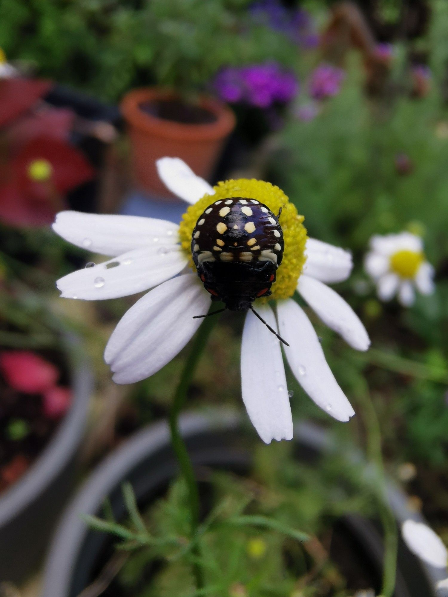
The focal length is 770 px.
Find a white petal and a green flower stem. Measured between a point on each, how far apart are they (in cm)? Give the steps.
White petal: at (265, 379), depth ≈ 5.8 cm
Green flower stem: at (178, 436), depth ≈ 5.9 cm
Difference in the image plane ≈ 0.8 cm
Depth difference = 5.9 − 5.8 = 0.1 cm
Total distance = √(difference in the image plane² + depth difference²) = √(0.8² + 0.1²) = 0.8 cm
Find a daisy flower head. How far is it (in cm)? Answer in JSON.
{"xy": [227, 269], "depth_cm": 5.4}
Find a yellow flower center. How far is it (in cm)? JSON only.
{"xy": [284, 220], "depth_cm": 6.0}
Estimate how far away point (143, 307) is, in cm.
5.8
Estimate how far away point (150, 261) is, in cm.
6.0
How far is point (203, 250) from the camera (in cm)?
5.5
